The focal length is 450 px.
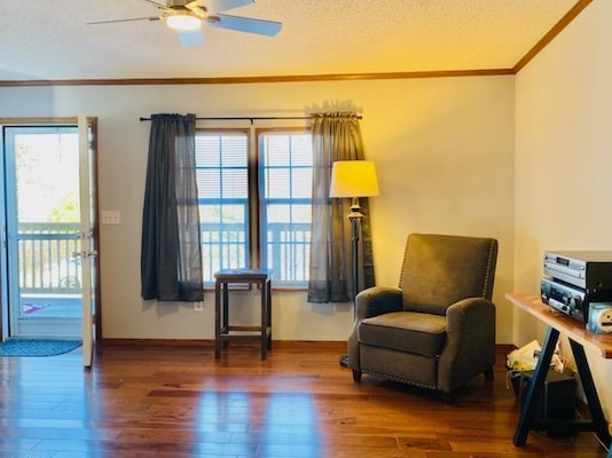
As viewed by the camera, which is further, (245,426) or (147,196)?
(147,196)

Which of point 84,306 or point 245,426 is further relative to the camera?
point 84,306

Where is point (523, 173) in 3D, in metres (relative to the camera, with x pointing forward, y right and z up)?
(3.72, 1.76, 0.45)

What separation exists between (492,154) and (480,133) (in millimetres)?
201

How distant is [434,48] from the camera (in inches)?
131

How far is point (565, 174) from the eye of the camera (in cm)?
296

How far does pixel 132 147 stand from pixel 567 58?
3453 millimetres

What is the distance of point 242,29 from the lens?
2325 mm

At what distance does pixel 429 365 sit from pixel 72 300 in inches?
136

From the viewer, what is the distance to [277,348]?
4008 millimetres

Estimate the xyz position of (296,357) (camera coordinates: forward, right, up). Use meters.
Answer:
(3.80, -0.08, -1.07)

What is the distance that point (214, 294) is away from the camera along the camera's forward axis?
13.0 ft

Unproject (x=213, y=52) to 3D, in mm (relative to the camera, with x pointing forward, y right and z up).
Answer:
(3335, -690, 1322)

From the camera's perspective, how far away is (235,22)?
2.25 m

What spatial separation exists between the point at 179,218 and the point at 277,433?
2.11 m

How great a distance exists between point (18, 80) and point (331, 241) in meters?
3.17

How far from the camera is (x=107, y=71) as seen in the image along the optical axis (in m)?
3.79

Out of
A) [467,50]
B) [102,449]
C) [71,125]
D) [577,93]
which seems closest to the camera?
[102,449]

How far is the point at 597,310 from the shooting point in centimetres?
176

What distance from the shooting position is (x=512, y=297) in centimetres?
245

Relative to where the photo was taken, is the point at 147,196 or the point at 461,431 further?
the point at 147,196

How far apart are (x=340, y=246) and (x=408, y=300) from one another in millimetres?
735

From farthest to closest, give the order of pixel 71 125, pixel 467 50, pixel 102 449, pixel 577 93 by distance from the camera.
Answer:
pixel 71 125 → pixel 467 50 → pixel 577 93 → pixel 102 449
